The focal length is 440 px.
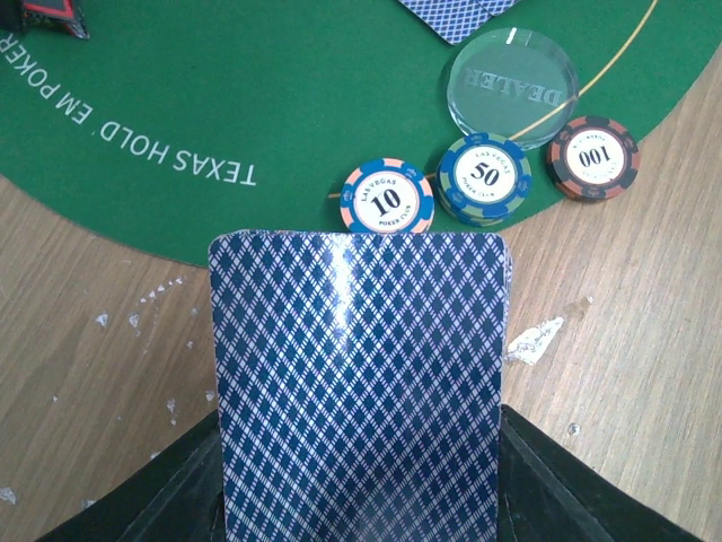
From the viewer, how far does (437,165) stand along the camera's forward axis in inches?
8.23

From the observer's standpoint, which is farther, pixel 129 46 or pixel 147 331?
pixel 129 46

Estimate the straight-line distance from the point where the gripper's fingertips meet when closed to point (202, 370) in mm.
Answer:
126

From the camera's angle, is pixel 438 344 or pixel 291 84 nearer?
pixel 438 344

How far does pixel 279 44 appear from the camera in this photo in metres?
0.226

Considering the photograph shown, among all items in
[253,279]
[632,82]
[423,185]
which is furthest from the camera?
[632,82]

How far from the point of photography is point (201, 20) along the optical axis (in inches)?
9.08

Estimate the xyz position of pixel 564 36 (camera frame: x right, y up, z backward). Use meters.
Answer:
(0.102, 0.119, -0.218)

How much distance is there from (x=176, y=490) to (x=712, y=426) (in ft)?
0.707

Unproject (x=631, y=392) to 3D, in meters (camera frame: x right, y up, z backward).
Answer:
(0.117, -0.050, -0.188)

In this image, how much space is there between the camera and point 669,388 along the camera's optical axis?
7.37 inches

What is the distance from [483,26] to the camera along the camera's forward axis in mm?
221

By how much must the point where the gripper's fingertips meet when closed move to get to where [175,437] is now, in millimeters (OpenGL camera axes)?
(-82, -37, -99)

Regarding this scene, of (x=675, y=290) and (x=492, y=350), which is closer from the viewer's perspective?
(x=492, y=350)

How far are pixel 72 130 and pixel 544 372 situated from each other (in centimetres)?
25.5

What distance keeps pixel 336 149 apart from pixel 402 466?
0.164m

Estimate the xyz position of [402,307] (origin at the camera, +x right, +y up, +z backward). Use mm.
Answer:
(8, -6, -79)

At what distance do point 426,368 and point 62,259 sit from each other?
20.6cm

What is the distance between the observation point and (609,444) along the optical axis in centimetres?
18.5

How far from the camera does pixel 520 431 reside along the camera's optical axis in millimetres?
78

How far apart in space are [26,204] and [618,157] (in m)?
0.284

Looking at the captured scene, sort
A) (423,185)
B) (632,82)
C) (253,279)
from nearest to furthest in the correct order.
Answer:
(253,279)
(423,185)
(632,82)

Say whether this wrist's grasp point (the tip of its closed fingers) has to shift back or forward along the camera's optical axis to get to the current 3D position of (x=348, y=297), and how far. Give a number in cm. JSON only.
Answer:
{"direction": "back", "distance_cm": 1.8}

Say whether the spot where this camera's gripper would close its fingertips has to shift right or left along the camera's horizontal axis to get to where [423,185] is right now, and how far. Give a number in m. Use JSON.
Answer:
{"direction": "right", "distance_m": 0.027}

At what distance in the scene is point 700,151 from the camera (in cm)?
20.6

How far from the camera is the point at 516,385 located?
0.191m

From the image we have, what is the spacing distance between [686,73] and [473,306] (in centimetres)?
21.8
